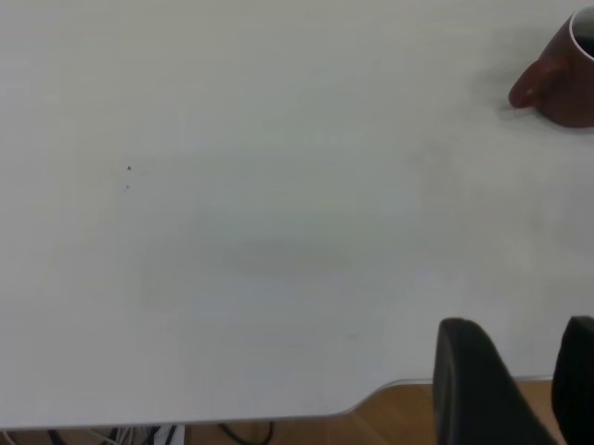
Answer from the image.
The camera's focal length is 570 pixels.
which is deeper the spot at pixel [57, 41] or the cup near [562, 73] the spot at pixel [57, 41]
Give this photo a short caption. Dark red mug on a white table
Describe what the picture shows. A mostly bare white tabletop is seen from above, with a dark reddish-brown mug partly in view at the top right, black gripper fingers at the bottom right, and some cables and a brown floor beyond the table's lower edge.
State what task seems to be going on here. A gripper may be about to reach for a mug on a table, though it isn't touching anything yet.
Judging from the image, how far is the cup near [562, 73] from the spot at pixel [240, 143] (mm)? 307 millimeters
